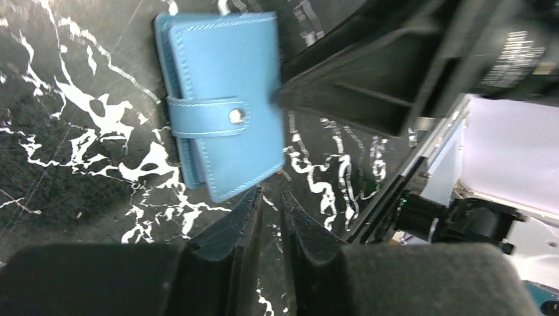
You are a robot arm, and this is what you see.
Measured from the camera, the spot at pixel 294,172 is 26.3 centimetres away.
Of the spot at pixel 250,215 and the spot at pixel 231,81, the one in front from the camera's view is the spot at pixel 250,215.
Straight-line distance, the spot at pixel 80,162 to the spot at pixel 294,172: 16.8 centimetres.
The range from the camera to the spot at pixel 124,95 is 15.0 centimetres.
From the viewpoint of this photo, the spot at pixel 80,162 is 14.4 centimetres away.
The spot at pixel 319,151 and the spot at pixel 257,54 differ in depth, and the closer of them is the spot at pixel 257,54.
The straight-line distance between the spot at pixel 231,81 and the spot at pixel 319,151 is 13.9 centimetres.
